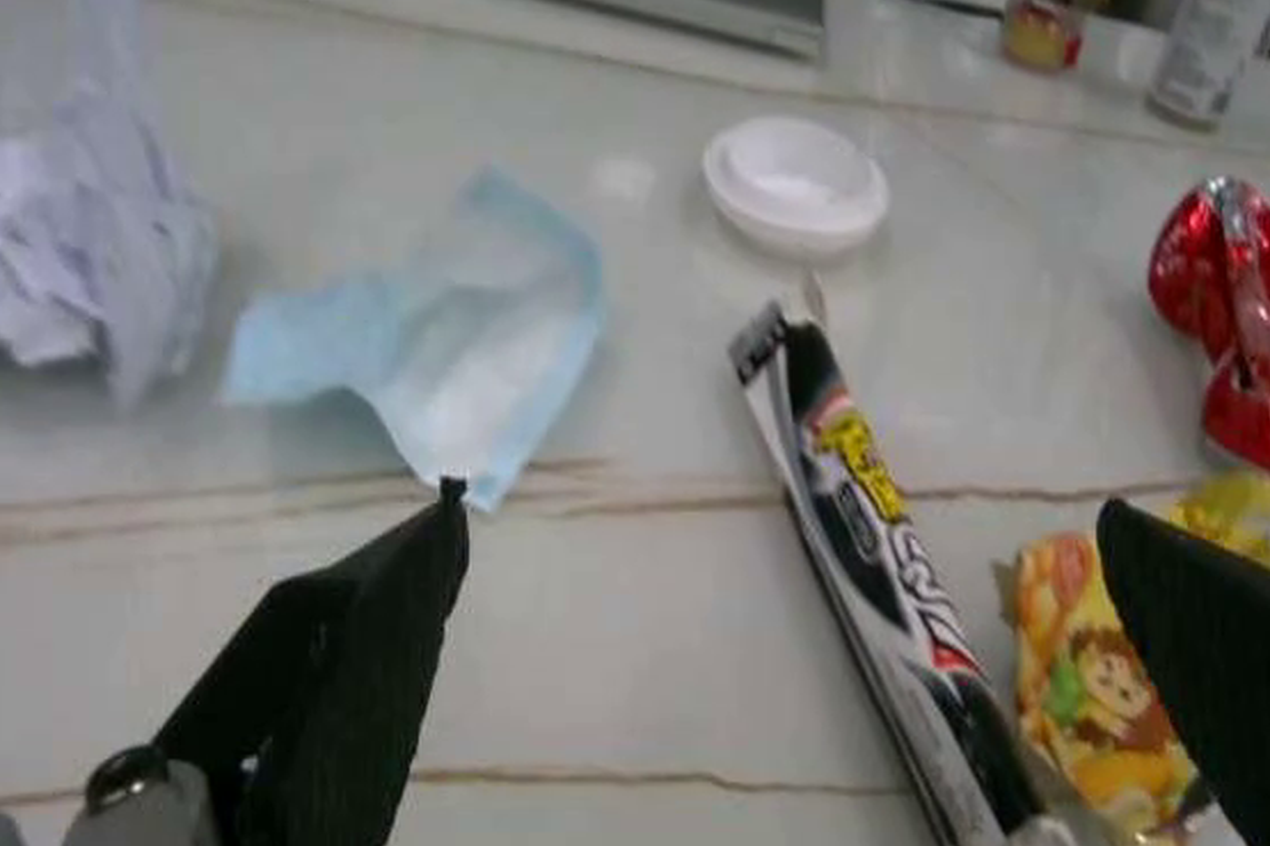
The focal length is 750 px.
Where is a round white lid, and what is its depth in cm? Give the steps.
Pixel: (792, 184)
Edge pixels: (726, 128), (863, 242)
Size in pixels = √((863 - 726)² + (242 - 128)²) = 178 px
Real size ≈ 9.2 cm
Depth = focal length · real size / size in pixels = 750 · 9.2 / 178 = 38.8 cm
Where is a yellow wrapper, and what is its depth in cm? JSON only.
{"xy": [1090, 709], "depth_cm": 20.7}
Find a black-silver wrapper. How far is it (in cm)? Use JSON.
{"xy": [895, 561], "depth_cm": 21.2}
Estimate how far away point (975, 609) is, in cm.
24.7
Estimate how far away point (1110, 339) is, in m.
0.36
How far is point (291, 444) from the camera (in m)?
0.25
